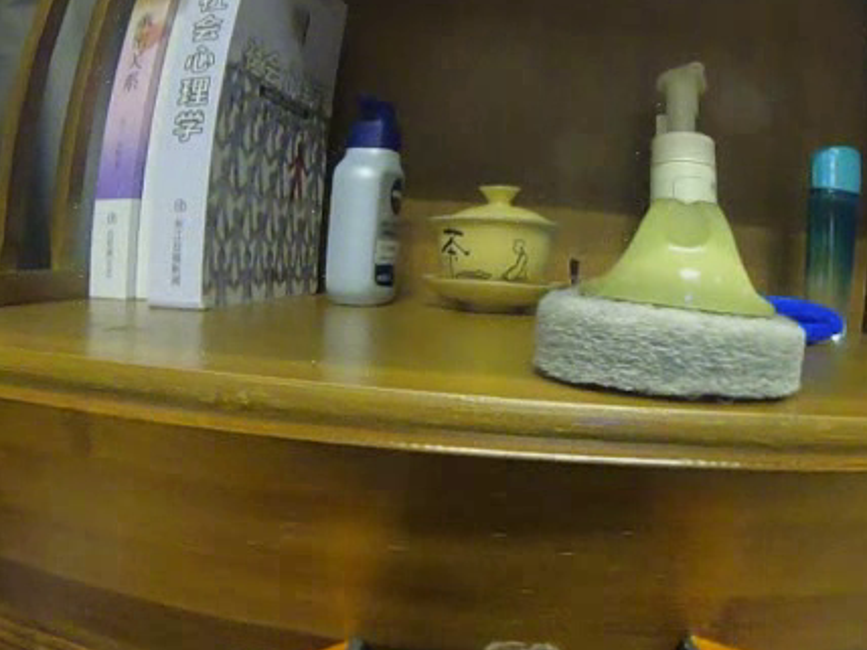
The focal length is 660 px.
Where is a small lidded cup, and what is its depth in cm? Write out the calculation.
Position in the image: (489, 248)
Endpoints: (434, 249), (554, 249)
Size in the image = 554 − 434 = 120 px
Physical size ≈ 6.7 cm
Distance from the camera = focal length × physical size / size in the image = 660 × 6.7 / 120 = 36.9 cm
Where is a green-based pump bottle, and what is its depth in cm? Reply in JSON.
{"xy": [685, 221], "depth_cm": 17.2}
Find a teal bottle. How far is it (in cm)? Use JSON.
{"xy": [833, 221], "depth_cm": 38.1}
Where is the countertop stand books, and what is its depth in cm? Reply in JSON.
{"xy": [213, 122], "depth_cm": 27.2}
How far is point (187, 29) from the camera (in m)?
0.262
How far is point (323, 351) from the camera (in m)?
0.198
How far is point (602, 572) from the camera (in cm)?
14.2
